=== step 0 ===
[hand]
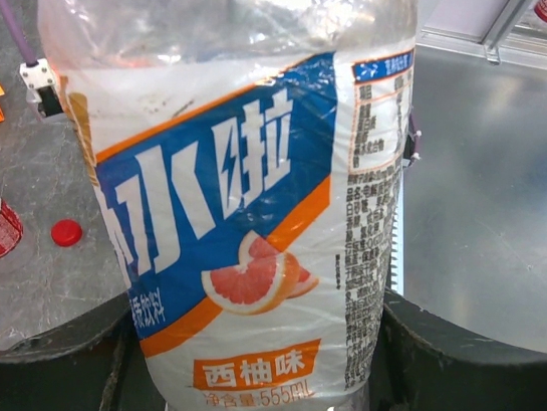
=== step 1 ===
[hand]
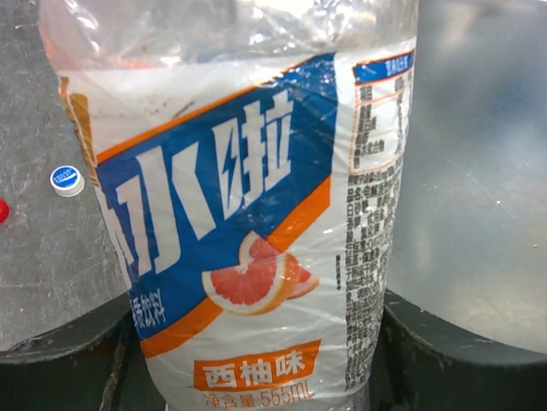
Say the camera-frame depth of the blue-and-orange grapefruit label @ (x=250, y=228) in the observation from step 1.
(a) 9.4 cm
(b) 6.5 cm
b
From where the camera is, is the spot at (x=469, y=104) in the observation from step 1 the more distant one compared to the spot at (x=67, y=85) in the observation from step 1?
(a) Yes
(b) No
a
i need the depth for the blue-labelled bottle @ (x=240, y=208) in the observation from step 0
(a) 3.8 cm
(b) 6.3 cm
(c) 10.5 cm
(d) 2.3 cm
b
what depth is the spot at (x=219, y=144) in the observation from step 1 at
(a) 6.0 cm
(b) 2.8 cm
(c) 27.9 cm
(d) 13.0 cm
a
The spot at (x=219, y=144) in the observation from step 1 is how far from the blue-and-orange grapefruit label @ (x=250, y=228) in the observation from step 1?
1.4 cm
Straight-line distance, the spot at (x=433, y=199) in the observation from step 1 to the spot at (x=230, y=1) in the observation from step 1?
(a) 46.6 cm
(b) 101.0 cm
a
